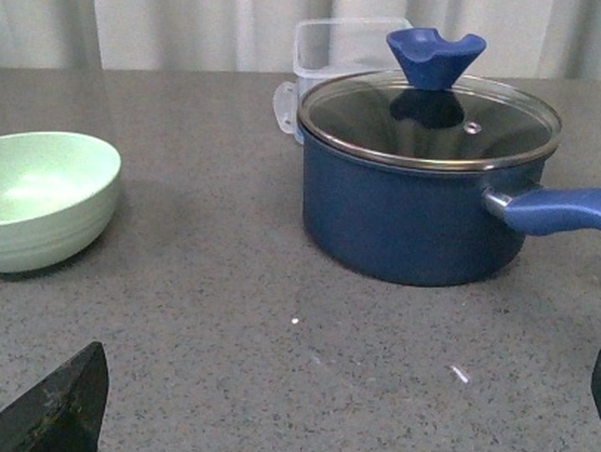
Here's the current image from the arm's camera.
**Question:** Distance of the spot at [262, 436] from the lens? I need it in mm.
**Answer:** 271

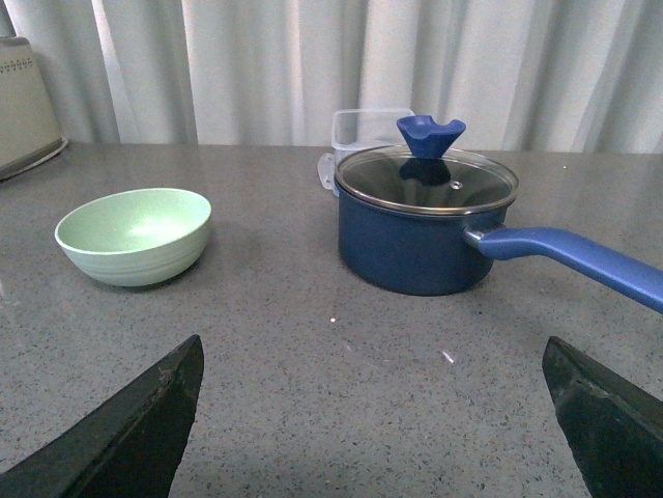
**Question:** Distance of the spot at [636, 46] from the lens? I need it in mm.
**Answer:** 701

